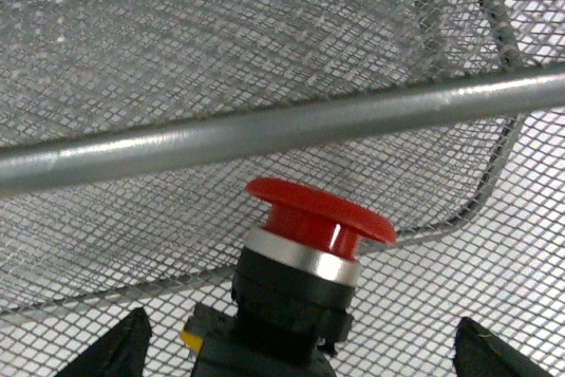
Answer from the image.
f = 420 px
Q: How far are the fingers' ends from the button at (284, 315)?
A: 11 millimeters.
